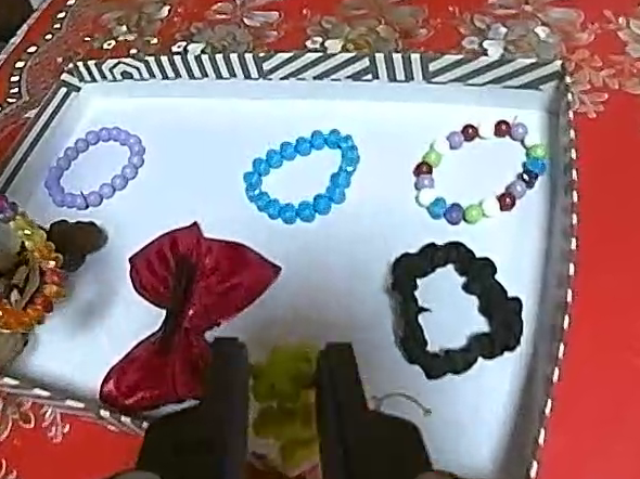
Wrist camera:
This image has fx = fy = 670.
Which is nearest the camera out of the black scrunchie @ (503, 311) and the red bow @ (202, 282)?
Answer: black scrunchie
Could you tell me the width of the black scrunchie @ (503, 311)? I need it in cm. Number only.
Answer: 5.1
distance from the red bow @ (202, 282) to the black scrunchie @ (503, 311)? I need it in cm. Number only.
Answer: 14.3
